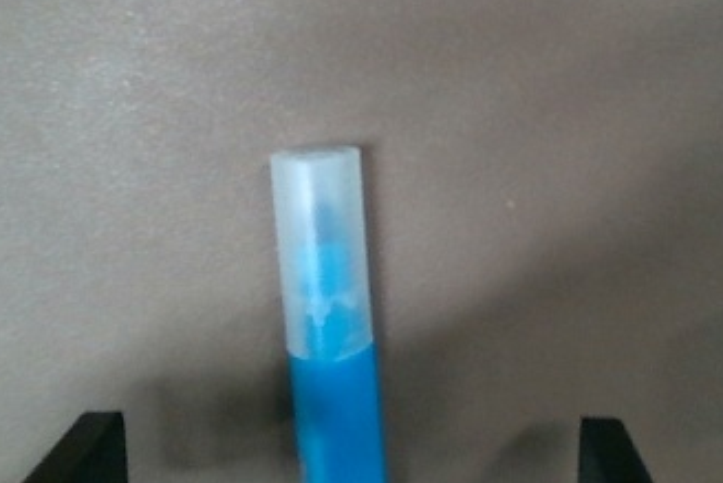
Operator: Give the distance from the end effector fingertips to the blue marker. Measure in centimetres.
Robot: The blue marker is 1.5 cm away.
